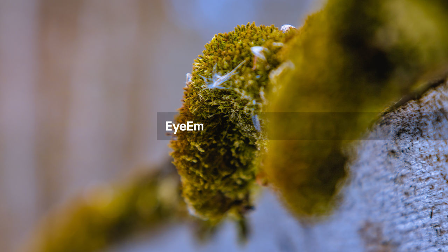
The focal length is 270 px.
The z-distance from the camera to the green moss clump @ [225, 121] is 0.076 m.
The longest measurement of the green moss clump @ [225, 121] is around 0.055 m.
